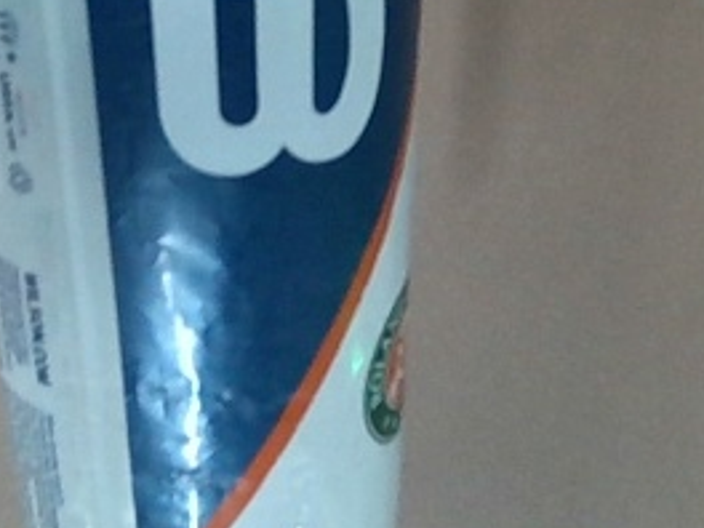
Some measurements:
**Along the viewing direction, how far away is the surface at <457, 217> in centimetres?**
22.7

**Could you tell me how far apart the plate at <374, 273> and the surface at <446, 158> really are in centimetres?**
Plate not visible

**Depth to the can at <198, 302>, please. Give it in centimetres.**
14.4

